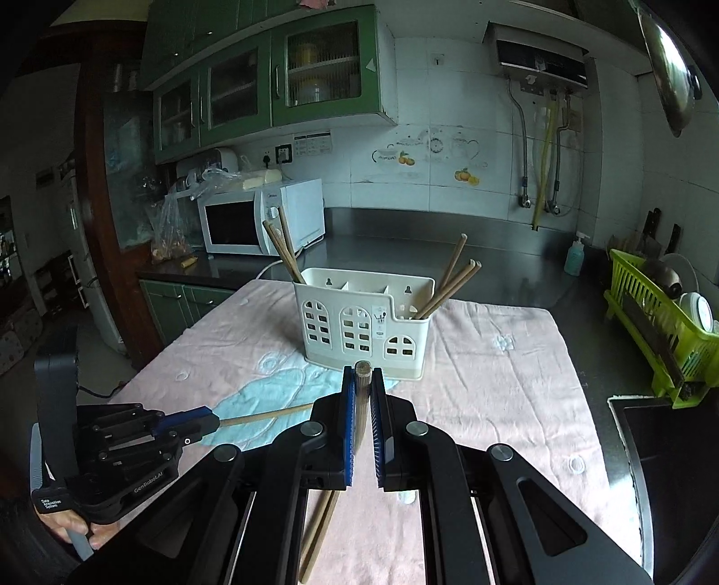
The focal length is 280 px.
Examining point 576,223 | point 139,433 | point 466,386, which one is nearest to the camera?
point 139,433

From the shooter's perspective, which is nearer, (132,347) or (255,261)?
(255,261)

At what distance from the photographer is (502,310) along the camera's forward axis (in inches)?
22.51

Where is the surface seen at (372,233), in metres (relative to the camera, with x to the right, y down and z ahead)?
(0.060, -0.312, 1.156)

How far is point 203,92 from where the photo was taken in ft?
2.373

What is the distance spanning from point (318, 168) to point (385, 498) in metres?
1.191

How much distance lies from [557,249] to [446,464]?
3.990 feet

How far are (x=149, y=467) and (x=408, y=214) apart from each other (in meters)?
1.127

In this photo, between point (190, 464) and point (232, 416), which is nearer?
point (190, 464)

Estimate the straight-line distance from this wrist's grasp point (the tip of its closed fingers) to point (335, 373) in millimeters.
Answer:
308

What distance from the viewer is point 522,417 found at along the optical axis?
31.9 cm

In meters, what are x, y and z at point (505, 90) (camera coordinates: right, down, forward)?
(0.564, -0.826, 0.704)

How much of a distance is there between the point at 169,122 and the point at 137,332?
104.7cm

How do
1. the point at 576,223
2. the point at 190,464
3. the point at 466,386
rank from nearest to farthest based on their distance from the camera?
the point at 190,464 < the point at 466,386 < the point at 576,223

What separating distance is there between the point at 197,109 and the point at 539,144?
1.362 m

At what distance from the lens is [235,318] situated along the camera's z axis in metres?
0.577

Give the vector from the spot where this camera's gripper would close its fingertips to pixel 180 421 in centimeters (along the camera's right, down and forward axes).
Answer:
(-14.3, 5.6, 4.5)

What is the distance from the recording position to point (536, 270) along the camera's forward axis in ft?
2.729

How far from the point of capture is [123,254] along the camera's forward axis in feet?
3.071

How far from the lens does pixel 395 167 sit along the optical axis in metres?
1.013

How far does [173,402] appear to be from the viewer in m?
0.358

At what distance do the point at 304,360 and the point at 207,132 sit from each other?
3.245 ft

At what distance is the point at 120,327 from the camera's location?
108.8 cm

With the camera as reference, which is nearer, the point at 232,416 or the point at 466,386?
the point at 232,416

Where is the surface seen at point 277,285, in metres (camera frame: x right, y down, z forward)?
(-0.218, -0.056, 0.723)

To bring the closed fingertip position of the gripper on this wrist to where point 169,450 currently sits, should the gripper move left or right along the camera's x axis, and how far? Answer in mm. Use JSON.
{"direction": "left", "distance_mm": 135}

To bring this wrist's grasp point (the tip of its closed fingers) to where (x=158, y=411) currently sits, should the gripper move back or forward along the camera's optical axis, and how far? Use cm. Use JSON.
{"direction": "forward", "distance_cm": 4.8}
